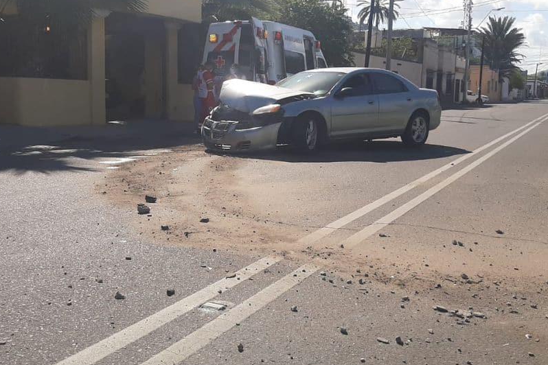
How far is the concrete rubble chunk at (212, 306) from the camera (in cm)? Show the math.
Edges: (200, 305), (227, 307)
Real size ≈ 16.9 cm
Size in the image = √((227 - 200)² + (307 - 305)²) = 27 px
Focal length ≈ 710 px
Distance from the camera = focal length × real size / size in the image = 710 × 16.9 / 27 = 444.4 cm
